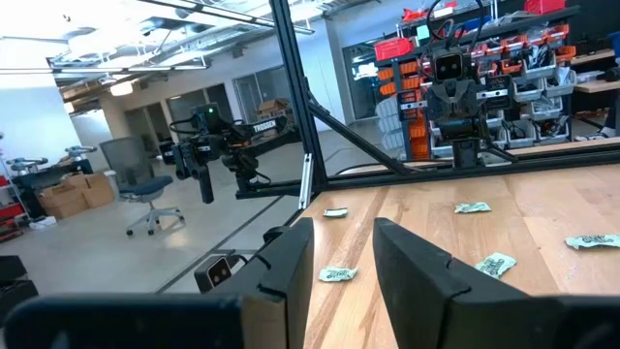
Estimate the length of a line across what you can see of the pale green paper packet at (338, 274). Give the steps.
True size ≈ 5.1 cm
Edge pixels: (320, 274), (355, 274)
Apparent size = 355 − 320 = 35 px
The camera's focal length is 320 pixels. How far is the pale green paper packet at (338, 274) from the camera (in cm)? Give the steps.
Depth = focal length × true size / apparent size = 320 × 5.1 / 35 = 46.6 cm
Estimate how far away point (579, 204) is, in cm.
47.2
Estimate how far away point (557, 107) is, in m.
1.83
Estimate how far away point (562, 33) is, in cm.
176.3
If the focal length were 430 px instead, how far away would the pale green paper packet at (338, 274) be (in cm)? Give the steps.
Depth = focal length × true size / apparent size = 430 × 5.1 / 35 = 62.7 cm
